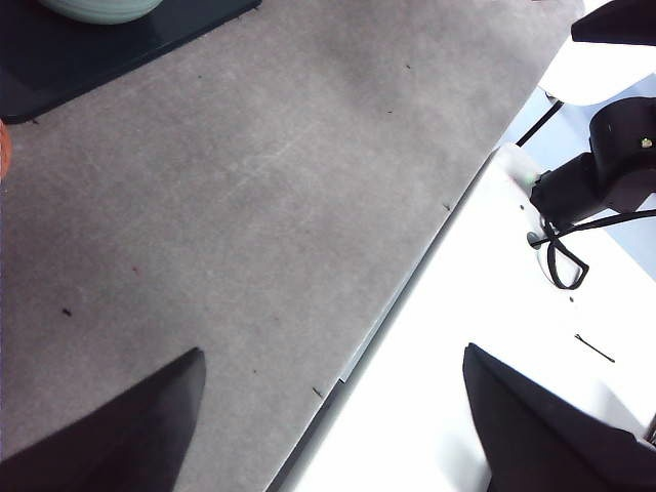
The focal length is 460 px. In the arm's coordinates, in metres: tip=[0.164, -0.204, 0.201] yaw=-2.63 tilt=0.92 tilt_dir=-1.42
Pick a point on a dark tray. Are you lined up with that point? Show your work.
Dark tray: pixel (55, 58)
Going straight down, the gripper lands at: (206, 431)
Gap right in the image ≈ -0.129 m
Gap up in the image ≈ 0.218 m
Image right, in the arm's axes = (cos(yaw), sin(yaw)) = (cos(-2.63), sin(-2.63)) = (-0.872, -0.490)
Image up, in the arm's axes = (-sin(yaw), cos(yaw)) = (0.490, -0.872)
Move = gap right × image right + gap up × image up = -0.129 × (-0.872, -0.490) + 0.218 × (0.490, -0.872) = (0.219, -0.127) m
New position = tip + move = (0.164, -0.204) + (0.219, -0.127) = (0.383, -0.331) m
Length of the move = √(0.219² + (-0.127)²) = 0.253 m
Lined up (within 0.02 m)? 0.253 ≥ 0.02, so no
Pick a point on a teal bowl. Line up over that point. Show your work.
Teal bowl: pixel (113, 15)
Going straight down, the gripper lands at: (206, 431)
Gap right in the image ≈ -0.101 m
Gap up in the image ≈ 0.243 m
Image right, in the arm's axes = (cos(yaw), sin(yaw)) = (cos(-2.63), sin(-2.63)) = (-0.872, -0.490)
Image up, in the arm's axes = (-sin(yaw), cos(yaw)) = (0.490, -0.872)
Move = gap right × image right + gap up × image up = -0.101 × (-0.872, -0.490) + 0.243 × (0.490, -0.872) = (0.207, -0.162) m
New position = tip + move = (0.164, -0.204) + (0.207, -0.162) = (0.371, -0.366) m
Length of the move = √(0.207² + (-0.162)²) = 0.263 m
Lined up to begin with (within 0.02 m)? 0.263 ≥ 0.02, so no
